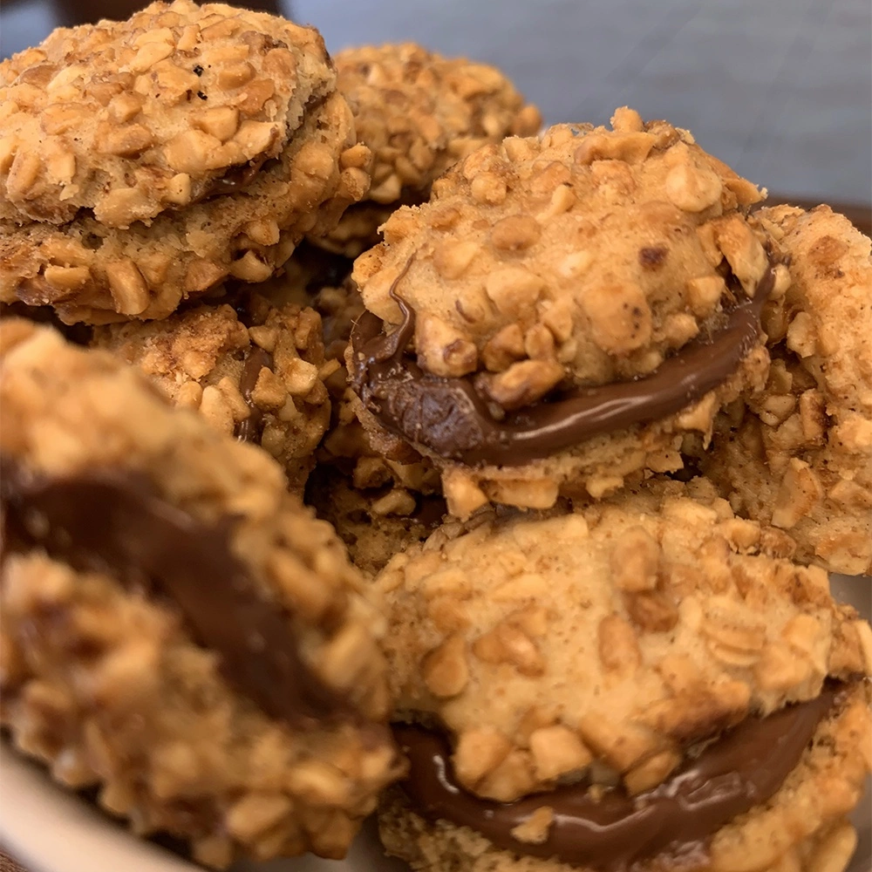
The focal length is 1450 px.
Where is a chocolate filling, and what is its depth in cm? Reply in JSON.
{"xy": [541, 422], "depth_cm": 13.9}
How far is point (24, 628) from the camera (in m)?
0.111
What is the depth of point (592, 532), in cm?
14.4
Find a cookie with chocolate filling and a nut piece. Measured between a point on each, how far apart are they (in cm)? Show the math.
Cookie with chocolate filling: pixel (565, 310), depth ≈ 14.0 cm
Nut piece: pixel (509, 649), depth ≈ 13.4 cm
Difference across the image ≈ 3.2 cm
Depth difference = 14.0 - 13.4 = 0.6 cm
Distance = sqrt(difference across the image^2 + depth difference^2) = sqrt(3.2^2 + 0.6^2) = 3.3 cm
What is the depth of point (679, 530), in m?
0.144
